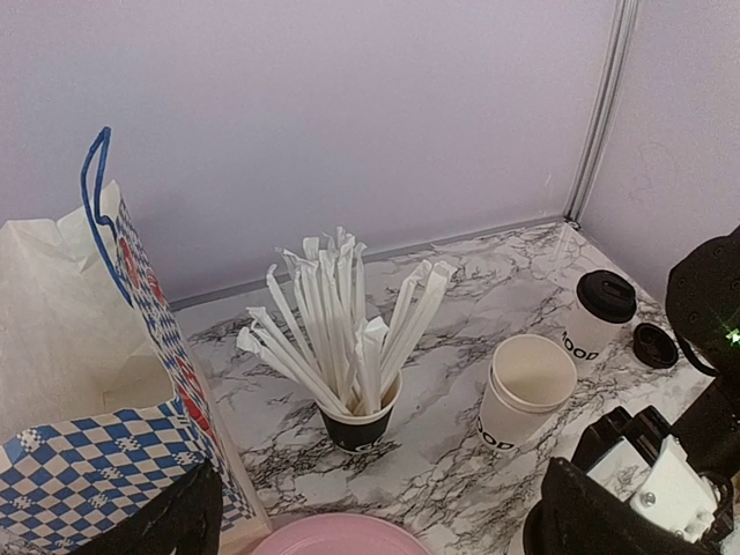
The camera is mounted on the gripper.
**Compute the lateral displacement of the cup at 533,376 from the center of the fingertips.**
165 millimetres right

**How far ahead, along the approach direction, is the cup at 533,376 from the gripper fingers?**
250 millimetres

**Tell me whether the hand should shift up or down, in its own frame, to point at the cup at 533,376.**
down

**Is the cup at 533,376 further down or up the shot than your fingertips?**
up

